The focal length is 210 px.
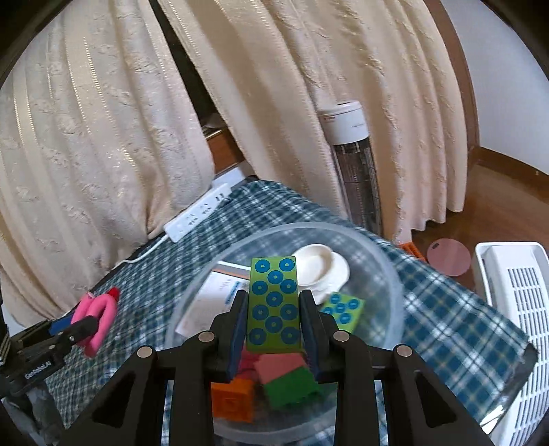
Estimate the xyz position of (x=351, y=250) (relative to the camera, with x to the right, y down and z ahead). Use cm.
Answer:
(7.5, 1.0, 20.3)

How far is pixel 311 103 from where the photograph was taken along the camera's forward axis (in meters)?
0.39

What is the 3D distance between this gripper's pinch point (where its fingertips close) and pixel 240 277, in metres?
0.10

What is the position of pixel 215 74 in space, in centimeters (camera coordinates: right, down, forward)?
(-15.3, -41.9, 39.4)

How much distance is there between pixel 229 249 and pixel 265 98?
0.38 meters

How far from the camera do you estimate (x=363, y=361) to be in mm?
61

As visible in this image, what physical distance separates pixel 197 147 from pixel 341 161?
1.177ft

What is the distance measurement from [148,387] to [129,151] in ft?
1.80

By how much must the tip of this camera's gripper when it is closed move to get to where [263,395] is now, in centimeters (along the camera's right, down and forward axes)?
(-1.1, 8.9, 1.0)

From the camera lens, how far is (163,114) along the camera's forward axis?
1.057 ft

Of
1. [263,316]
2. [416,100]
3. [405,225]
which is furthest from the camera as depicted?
[405,225]

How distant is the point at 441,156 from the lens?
28.98 inches

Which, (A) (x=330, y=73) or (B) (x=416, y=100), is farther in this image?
(B) (x=416, y=100)

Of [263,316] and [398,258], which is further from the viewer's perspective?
[398,258]

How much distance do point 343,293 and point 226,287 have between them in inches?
4.70

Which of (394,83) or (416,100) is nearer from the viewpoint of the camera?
(394,83)

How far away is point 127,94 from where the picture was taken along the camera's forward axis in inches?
13.12

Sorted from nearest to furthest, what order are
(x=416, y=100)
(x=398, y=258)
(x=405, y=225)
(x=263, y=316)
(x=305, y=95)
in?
(x=263, y=316) < (x=398, y=258) < (x=305, y=95) < (x=416, y=100) < (x=405, y=225)

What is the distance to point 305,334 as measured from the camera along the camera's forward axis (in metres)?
0.10

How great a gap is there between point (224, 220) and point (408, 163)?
793mm

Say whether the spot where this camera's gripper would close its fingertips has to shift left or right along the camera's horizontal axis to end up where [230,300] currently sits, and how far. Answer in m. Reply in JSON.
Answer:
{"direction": "left", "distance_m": 0.047}

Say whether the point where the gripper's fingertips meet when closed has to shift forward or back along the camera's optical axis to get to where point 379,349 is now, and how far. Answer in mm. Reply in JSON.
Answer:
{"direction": "back", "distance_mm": 58}

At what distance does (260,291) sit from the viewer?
0.12 metres

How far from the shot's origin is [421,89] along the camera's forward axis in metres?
0.57

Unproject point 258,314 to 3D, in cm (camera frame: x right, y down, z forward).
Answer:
(-1.0, 4.1, 11.3)

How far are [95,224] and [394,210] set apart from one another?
103.2 centimetres

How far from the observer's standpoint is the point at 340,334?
7.8 cm
